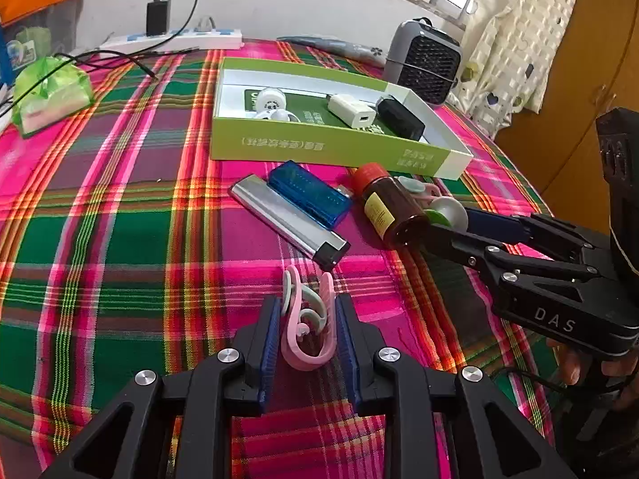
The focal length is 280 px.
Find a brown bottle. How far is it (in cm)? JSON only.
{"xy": [393, 212], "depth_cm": 15.3}
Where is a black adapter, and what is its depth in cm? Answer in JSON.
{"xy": [160, 17], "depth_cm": 30.4}
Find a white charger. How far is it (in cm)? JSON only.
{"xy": [353, 112], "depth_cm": 24.8}
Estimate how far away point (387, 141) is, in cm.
20.0
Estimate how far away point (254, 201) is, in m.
0.158
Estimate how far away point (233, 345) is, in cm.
8.3
